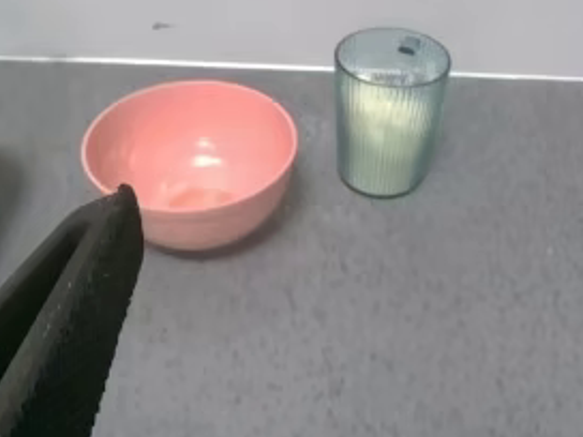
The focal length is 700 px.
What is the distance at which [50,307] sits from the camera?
9.1 cm

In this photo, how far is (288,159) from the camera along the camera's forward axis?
1.608 feet

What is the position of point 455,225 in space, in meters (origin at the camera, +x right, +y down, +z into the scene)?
(0.123, 0.006, 0.512)

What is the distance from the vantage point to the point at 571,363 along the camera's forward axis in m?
0.417

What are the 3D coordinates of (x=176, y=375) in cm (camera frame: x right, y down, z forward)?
(-6.8, 9.4, 41.6)

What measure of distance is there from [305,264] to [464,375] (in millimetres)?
135

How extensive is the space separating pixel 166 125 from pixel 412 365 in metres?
0.263

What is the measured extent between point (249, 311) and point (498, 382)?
162mm

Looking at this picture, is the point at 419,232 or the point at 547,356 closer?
the point at 547,356

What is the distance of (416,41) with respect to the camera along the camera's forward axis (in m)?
0.512

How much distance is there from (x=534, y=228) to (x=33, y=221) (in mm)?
369

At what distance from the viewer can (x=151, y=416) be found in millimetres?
396

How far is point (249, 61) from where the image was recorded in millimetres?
680

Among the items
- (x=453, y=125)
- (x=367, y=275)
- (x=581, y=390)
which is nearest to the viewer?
(x=581, y=390)

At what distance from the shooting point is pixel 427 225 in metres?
0.513

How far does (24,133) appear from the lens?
1.983 ft

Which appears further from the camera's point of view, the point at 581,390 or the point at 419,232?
the point at 419,232

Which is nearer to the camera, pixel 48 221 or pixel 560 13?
pixel 48 221

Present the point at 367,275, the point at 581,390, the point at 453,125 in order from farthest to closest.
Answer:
the point at 453,125, the point at 367,275, the point at 581,390

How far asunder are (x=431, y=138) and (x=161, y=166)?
0.206 meters

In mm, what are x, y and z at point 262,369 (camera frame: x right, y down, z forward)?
(-17, 92, 419)

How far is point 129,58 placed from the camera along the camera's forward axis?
27.10 inches

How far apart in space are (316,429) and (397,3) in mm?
404
